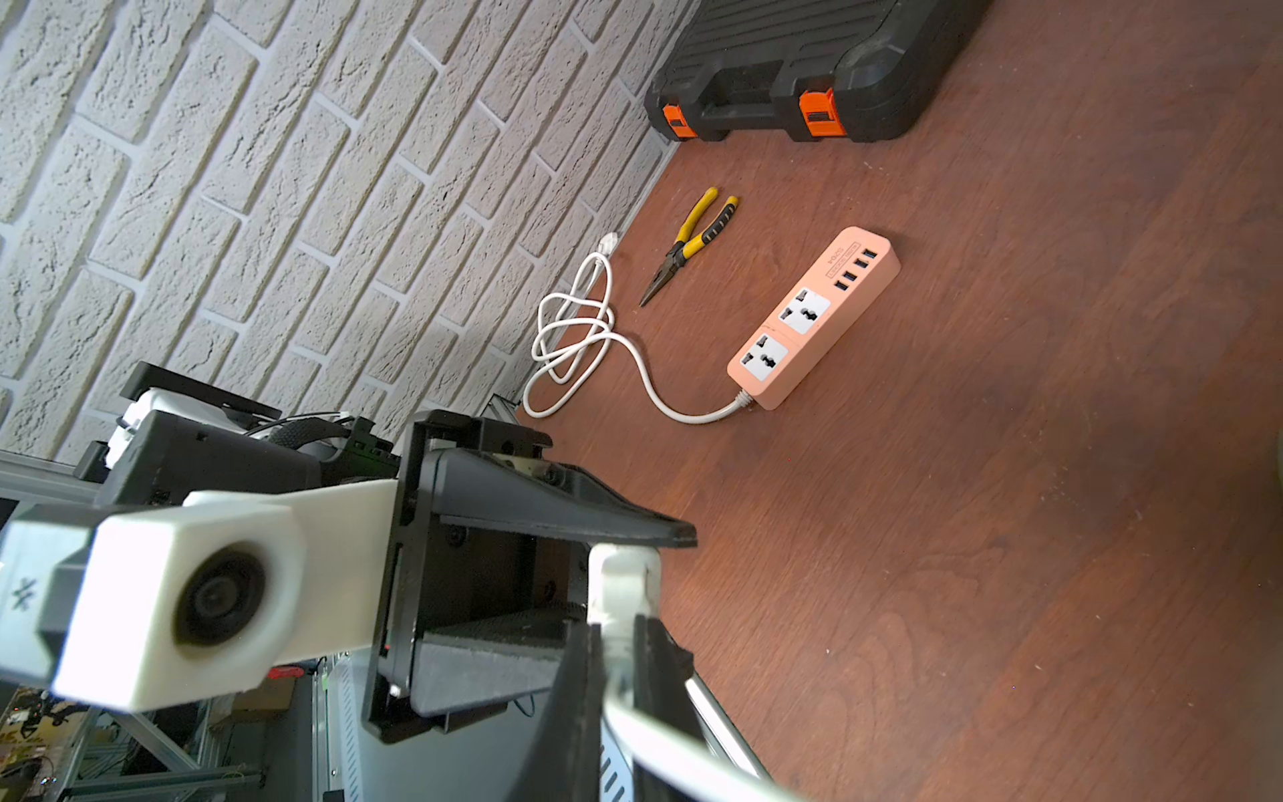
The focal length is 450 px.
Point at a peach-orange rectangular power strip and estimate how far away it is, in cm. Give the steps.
Position in the image: (848, 277)
Opposite edges: (790, 292), (839, 336)
Size in the image = √((839 - 790)² + (336 - 292)²) = 66 px
True size ≈ 5.5 cm
Depth = focal length · true size / size in the image = 450 · 5.5 / 66 = 37.5 cm
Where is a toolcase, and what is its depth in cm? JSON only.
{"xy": [812, 68], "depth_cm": 42.1}
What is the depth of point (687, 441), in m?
0.460
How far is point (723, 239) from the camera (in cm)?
53.5
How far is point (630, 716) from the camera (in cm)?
6.9
